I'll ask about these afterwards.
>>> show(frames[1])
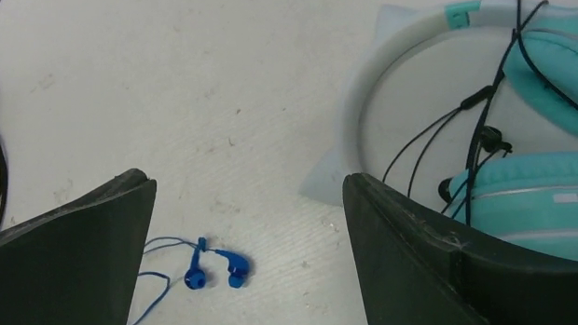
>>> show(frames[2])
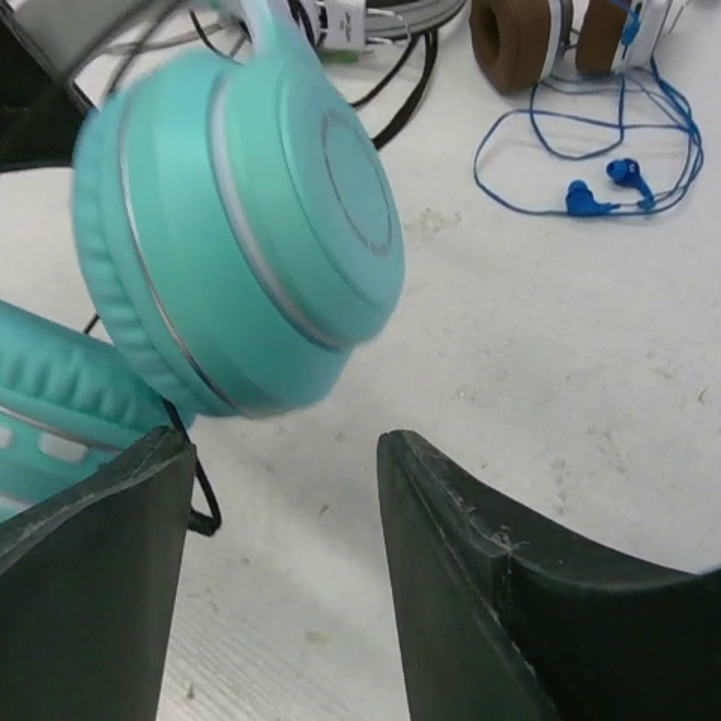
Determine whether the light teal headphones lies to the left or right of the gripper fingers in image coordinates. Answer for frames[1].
right
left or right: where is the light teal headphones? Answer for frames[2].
left
